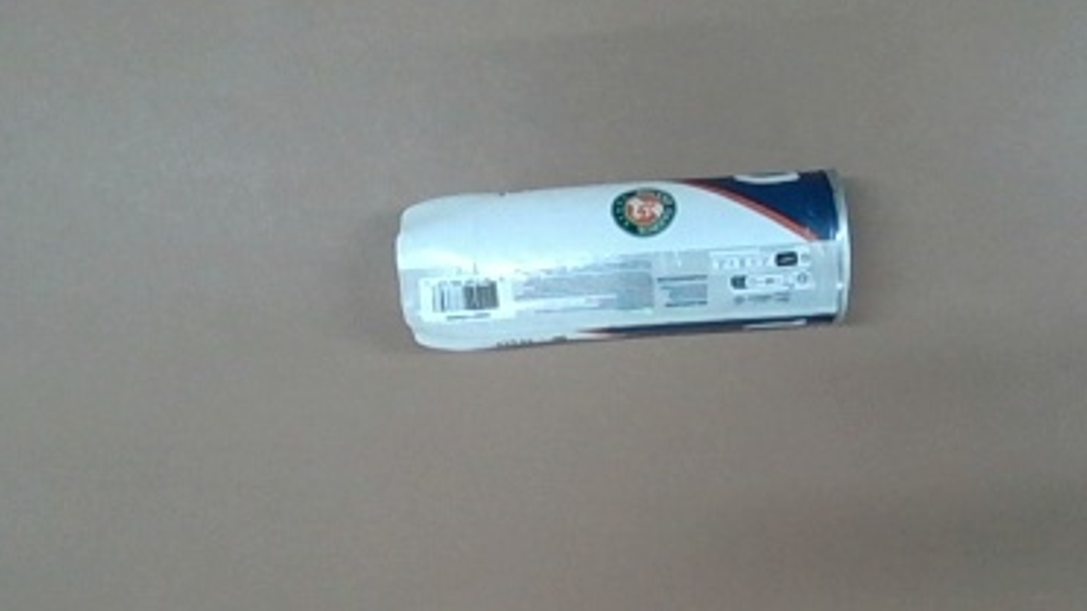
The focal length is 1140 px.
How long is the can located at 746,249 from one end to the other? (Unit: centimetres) 20.9
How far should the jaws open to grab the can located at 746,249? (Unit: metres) 0.070
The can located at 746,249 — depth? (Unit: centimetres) 52.3
